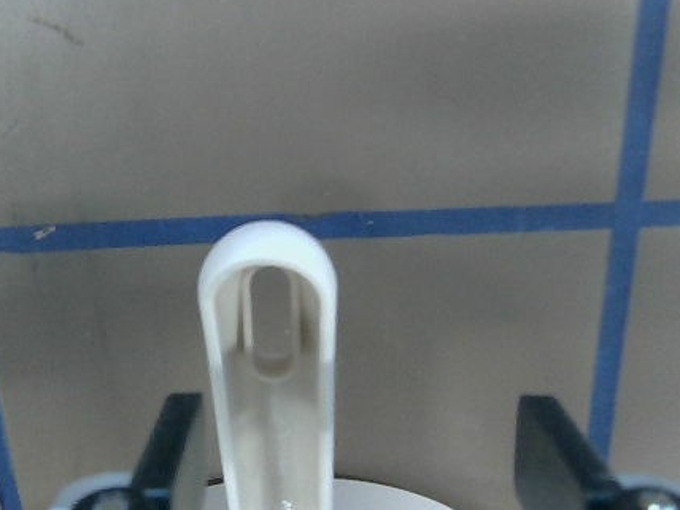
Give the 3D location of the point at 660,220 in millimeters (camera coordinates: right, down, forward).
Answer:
(113, -12, 266)

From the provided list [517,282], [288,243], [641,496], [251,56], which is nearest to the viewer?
[641,496]

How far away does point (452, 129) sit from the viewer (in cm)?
25.2

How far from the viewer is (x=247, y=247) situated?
0.674 feet

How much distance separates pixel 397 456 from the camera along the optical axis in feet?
0.952

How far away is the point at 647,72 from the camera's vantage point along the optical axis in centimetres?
24.9

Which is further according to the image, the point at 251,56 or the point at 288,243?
the point at 251,56

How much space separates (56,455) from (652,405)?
0.232 metres

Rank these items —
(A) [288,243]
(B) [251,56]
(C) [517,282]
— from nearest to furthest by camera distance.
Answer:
(A) [288,243] < (B) [251,56] < (C) [517,282]

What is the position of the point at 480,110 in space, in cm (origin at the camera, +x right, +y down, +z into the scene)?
(4.7, -4.9, 25.0)

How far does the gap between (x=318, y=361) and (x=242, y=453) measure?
0.036 metres

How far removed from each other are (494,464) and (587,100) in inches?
5.63

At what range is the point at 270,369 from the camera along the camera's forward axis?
240 millimetres

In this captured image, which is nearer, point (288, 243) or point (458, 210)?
point (288, 243)

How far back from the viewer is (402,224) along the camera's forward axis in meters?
0.261

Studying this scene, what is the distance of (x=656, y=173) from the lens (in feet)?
0.855

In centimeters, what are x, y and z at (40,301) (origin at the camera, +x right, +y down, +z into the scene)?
(-10.9, 1.7, 26.3)

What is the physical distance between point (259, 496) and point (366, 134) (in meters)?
0.124

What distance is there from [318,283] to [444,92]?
0.273ft

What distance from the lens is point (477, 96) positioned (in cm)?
24.9

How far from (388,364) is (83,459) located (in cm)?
12.5

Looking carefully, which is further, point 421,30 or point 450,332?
point 450,332

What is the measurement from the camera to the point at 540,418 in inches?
5.51
